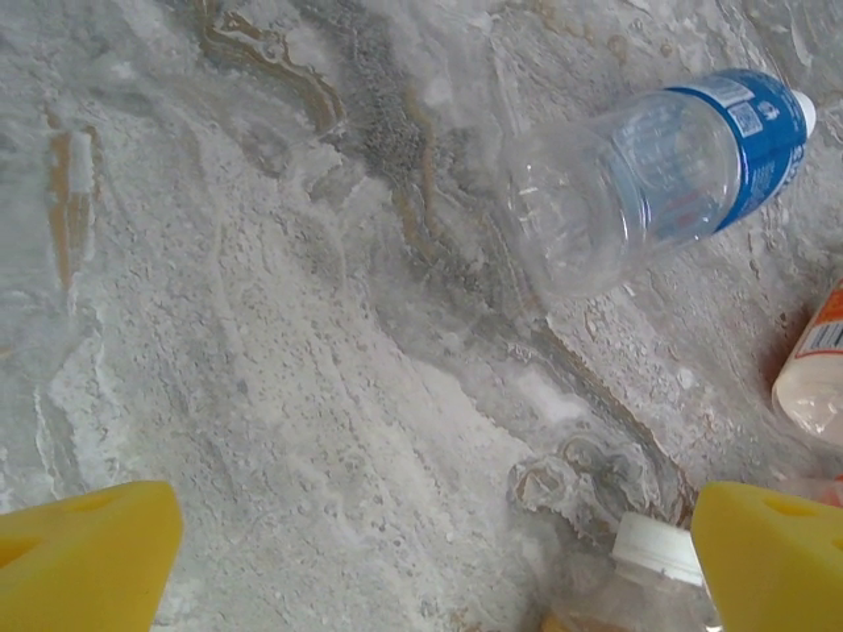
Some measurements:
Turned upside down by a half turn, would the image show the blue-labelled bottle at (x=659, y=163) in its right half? no
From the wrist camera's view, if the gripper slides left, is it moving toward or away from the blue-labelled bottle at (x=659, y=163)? away from
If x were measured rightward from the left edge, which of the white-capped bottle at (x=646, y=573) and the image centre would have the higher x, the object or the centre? the object
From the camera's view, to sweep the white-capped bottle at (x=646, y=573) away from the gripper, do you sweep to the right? yes
